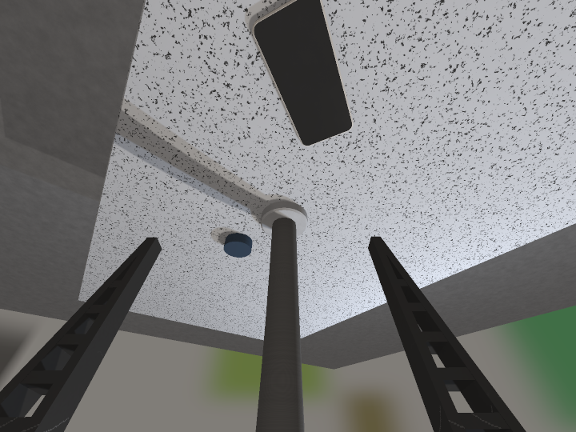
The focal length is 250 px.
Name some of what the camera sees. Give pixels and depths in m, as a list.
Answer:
- phone (305, 69): 0.281 m
- cylinder (238, 245): 0.505 m

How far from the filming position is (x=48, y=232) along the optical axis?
197.2cm

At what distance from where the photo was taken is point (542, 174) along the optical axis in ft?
1.313

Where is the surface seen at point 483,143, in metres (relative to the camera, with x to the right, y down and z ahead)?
(0.287, -0.106, 0.360)

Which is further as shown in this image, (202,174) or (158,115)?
(202,174)

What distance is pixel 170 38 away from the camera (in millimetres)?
267

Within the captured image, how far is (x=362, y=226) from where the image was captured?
497mm

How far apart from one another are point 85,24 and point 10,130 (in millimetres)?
820

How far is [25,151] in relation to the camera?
1.430m

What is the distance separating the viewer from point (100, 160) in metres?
1.474

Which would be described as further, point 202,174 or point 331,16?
point 202,174

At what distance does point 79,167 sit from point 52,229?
2.718 feet

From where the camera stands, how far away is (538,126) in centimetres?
34.1

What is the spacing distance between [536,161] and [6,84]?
1.967 meters

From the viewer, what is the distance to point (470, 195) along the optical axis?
1.427ft

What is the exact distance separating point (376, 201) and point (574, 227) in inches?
101.14

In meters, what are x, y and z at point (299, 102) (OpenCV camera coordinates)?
(0.015, -0.143, 0.308)

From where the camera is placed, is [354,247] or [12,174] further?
[12,174]
